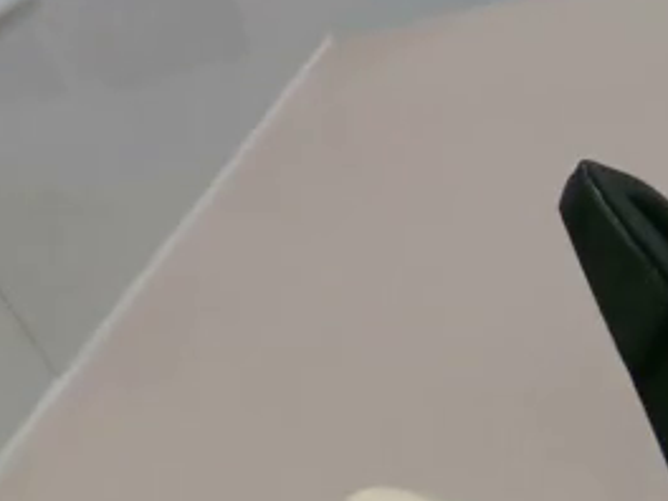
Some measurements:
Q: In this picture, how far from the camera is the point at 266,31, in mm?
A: 1058 mm
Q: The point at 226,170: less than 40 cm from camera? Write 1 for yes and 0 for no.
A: 0
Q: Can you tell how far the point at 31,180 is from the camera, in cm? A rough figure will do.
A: 69 cm
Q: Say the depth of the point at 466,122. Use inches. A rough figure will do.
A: 33 in
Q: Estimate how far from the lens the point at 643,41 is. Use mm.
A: 827 mm
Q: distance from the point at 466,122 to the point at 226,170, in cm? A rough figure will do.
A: 27 cm
